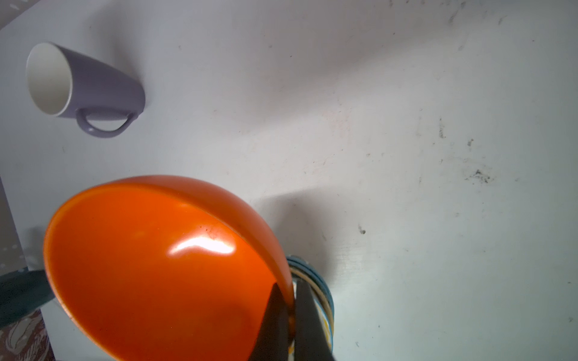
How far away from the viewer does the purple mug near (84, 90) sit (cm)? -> 24.7 centimetres
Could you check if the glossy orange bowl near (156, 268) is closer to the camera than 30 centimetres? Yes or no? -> Yes
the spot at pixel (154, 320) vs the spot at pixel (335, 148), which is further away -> The spot at pixel (335, 148)
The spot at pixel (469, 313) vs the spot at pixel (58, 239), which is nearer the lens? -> The spot at pixel (58, 239)
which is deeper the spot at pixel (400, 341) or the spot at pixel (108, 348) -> The spot at pixel (400, 341)
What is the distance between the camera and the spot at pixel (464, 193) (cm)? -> 23.8 centimetres
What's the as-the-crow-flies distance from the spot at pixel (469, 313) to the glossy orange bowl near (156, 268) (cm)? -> 34.7 centimetres
